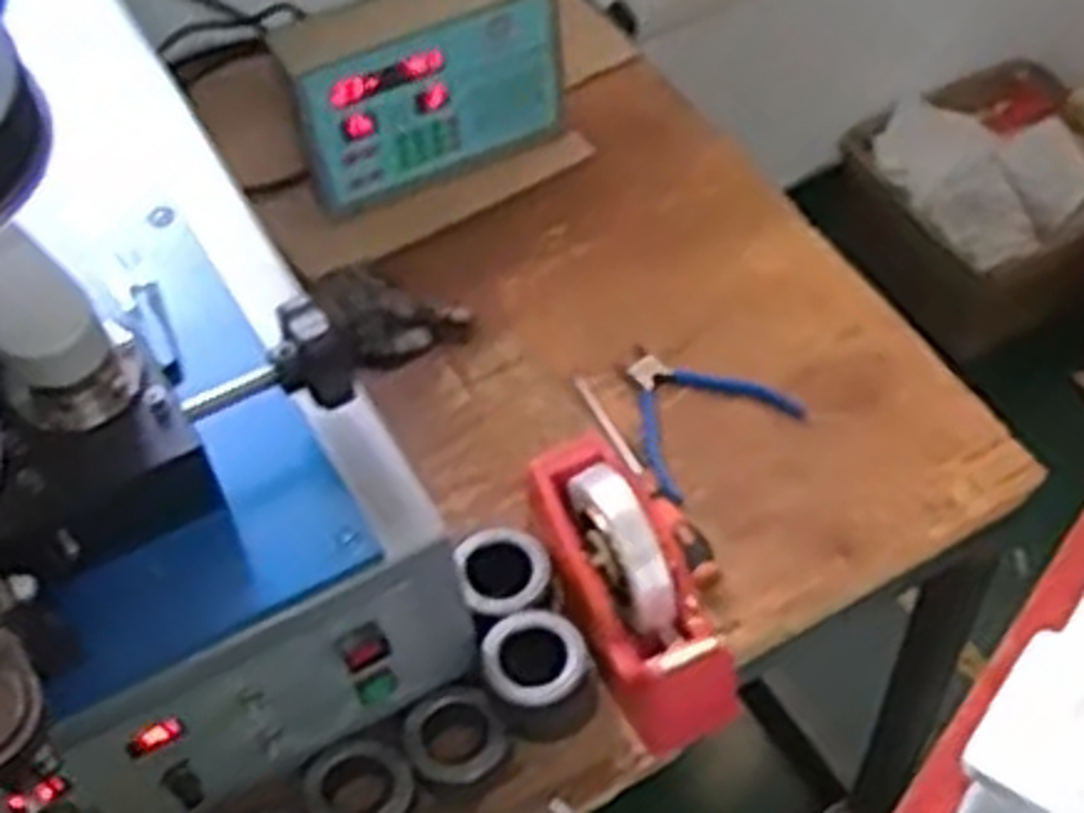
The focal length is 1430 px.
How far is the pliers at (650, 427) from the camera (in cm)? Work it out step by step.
Edges: (661, 493), (796, 399)
Physical size parallel to the image plane ≈ 12.6 cm
Size in pixels = √((796 - 661)² + (493 - 399)²) = 165 px
Distance = focal length · physical size / size in pixels = 1430 · 12.6 / 165 = 109.2 cm
